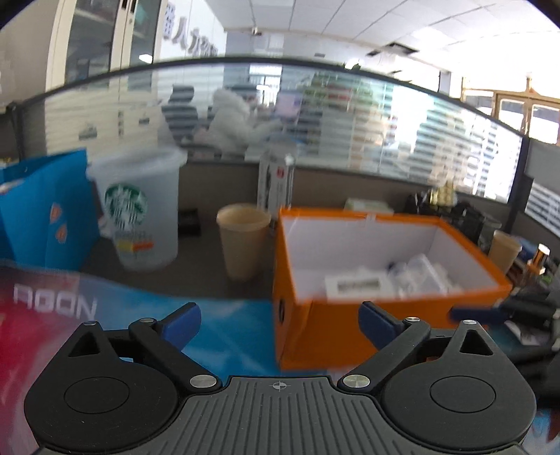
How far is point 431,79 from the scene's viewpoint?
406.2 centimetres

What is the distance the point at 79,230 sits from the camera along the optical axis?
1.196 feet

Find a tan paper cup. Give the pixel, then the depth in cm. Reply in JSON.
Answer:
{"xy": [243, 241], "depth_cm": 34.6}

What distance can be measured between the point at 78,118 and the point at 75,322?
49.4 centimetres

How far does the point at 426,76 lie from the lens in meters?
4.051

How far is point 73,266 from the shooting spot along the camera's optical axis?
1.111ft

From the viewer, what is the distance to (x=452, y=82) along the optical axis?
384.4cm

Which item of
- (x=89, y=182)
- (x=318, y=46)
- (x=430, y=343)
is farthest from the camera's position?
(x=318, y=46)

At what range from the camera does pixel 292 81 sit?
1.419 feet

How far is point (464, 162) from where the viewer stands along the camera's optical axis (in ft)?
1.634

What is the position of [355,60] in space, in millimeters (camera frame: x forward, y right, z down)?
(4088, 1473, -3575)

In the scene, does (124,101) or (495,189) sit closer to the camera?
(124,101)

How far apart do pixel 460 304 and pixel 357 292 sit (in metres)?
0.130

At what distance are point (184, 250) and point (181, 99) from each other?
11.95 inches

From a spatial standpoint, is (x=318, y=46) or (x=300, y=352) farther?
(x=318, y=46)

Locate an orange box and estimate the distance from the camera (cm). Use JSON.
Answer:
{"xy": [350, 329], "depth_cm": 21.9}

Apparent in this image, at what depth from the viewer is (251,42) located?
381.5 cm

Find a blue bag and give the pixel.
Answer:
(46, 213)

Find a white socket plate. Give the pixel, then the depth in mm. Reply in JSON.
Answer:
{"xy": [357, 285], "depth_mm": 321}

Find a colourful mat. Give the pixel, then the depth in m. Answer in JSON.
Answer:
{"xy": [105, 315], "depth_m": 0.274}

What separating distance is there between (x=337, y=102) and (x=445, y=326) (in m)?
0.431

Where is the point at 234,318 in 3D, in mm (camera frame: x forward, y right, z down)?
(312, -58, 96)
